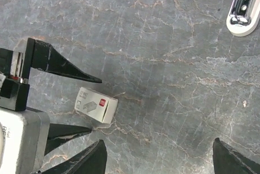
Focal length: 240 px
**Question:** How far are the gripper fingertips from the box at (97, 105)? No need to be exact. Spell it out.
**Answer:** One hundred sixty-one millimetres.

